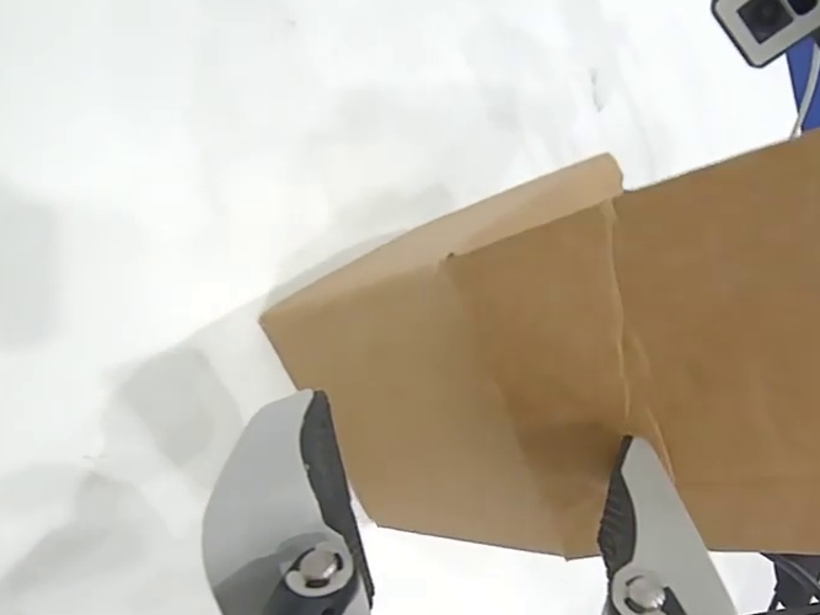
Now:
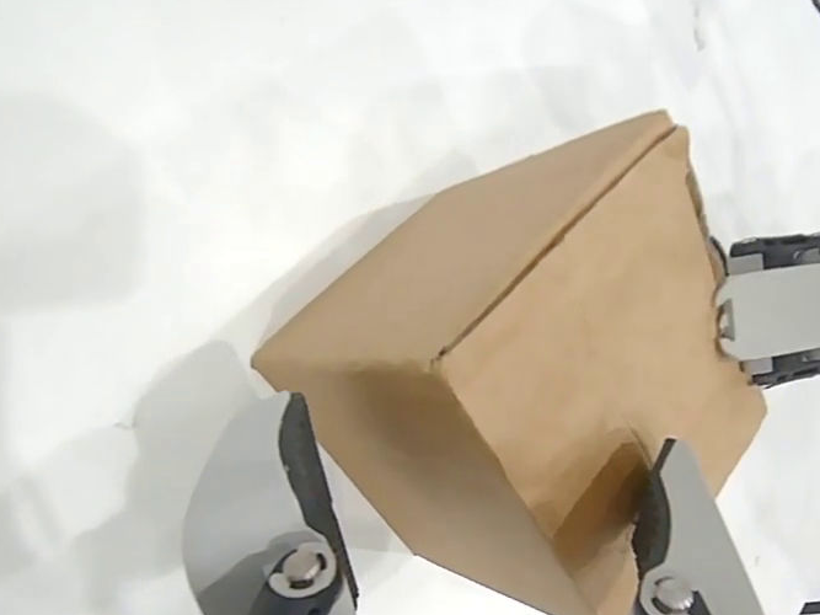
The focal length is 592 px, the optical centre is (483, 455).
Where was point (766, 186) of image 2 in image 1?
hidden
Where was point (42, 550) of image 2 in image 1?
out of view
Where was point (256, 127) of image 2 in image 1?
[196, 171]
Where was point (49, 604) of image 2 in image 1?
out of view
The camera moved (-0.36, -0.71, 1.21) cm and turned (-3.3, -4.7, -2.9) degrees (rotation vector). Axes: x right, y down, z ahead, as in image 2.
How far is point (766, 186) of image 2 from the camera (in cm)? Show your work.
In image 1: hidden, so can't triangulate
Depth ≈ 30.7 cm
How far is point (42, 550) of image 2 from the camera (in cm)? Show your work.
In image 1: out of view, so can't triangulate
Depth ≈ 12.3 cm
